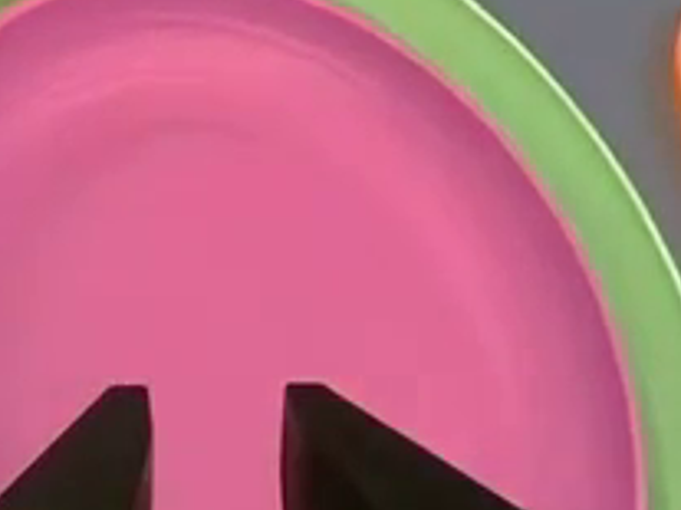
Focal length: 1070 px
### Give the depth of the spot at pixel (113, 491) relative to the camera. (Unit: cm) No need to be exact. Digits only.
8

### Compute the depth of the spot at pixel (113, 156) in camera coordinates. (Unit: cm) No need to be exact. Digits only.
24

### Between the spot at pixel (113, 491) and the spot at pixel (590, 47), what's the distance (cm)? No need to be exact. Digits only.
35

